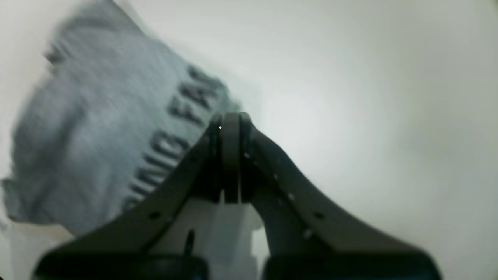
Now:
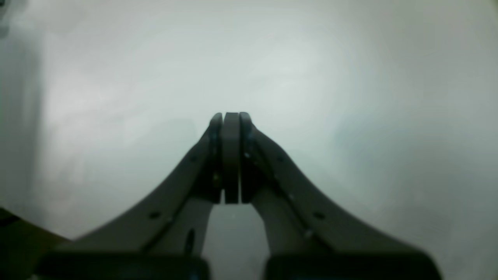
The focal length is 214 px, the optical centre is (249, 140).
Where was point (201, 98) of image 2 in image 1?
out of view
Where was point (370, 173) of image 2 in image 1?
out of view
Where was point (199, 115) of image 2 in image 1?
out of view
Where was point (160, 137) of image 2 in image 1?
out of view
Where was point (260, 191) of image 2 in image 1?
on the gripper
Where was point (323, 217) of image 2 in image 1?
on the gripper
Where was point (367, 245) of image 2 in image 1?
on the gripper
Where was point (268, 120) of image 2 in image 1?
out of view
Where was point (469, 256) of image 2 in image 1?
out of view
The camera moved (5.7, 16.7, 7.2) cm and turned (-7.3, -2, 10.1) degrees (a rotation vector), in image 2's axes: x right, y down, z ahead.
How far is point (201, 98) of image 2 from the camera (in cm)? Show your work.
In image 1: out of view, so can't triangulate
Depth ≈ 17.5 cm
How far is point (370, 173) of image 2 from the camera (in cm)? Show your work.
In image 1: out of view, so can't triangulate
Depth ≈ 16.8 cm
